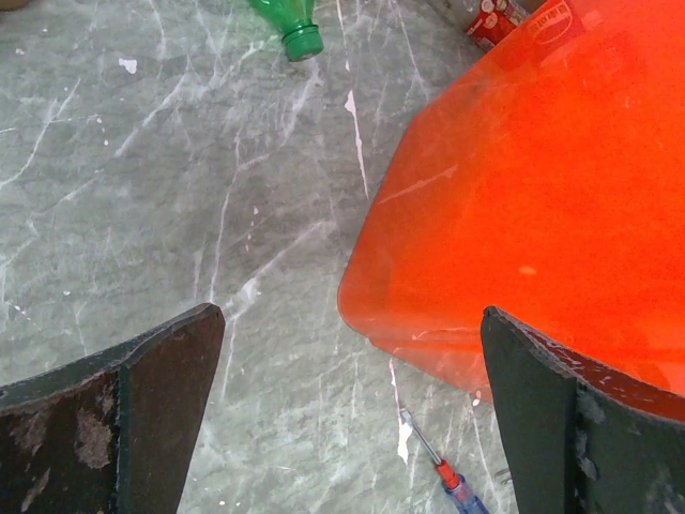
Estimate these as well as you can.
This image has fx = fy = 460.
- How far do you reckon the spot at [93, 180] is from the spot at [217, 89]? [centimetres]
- 11.6 cm or so.
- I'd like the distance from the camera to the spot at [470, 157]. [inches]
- It's roughly 10.8 in from the lens.
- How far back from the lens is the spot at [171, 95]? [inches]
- I'd say 13.8 in.
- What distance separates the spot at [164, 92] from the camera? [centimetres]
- Its depth is about 34.8 cm.
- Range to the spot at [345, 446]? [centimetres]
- 36.4 cm from the camera.
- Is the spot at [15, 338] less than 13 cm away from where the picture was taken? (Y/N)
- N
